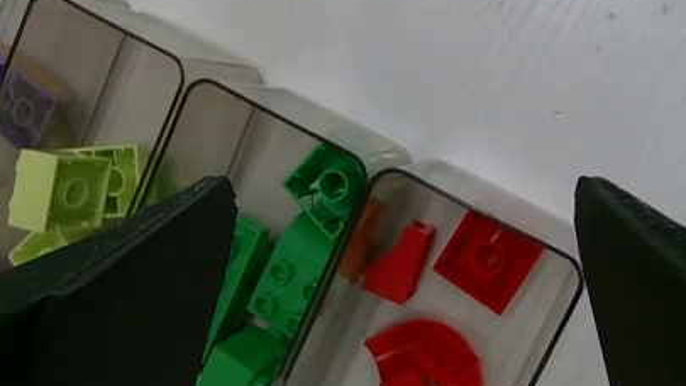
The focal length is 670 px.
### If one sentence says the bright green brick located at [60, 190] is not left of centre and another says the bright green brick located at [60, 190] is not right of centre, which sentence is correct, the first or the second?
the second

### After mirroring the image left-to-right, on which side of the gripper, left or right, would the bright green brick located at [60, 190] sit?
right

